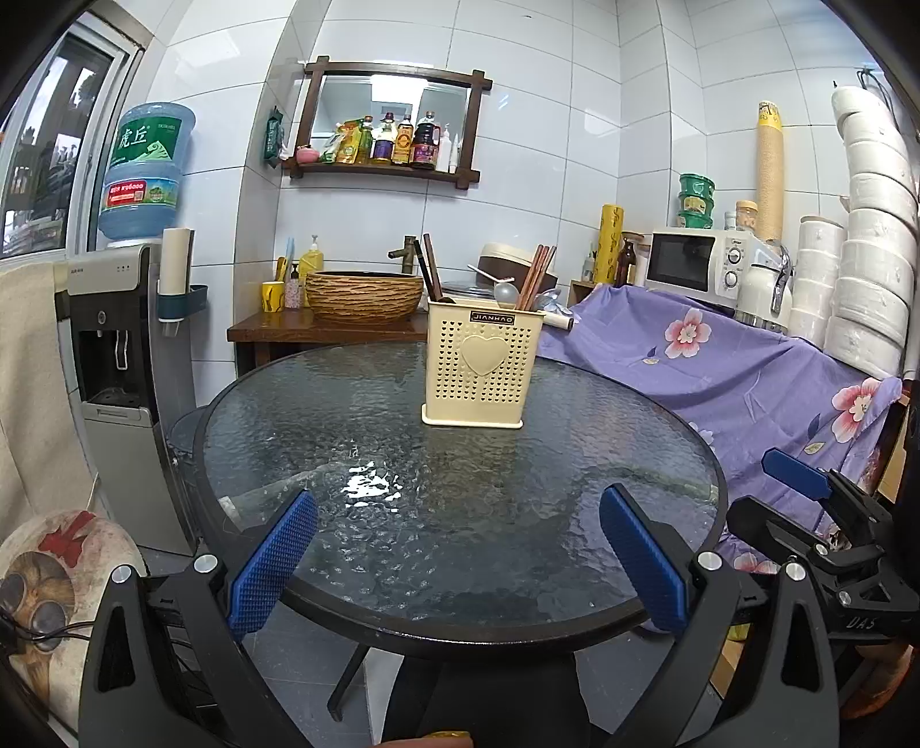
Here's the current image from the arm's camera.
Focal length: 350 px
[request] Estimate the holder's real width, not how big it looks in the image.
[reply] Approximately 131 millimetres.
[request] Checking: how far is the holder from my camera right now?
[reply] About 433 millimetres from the camera.
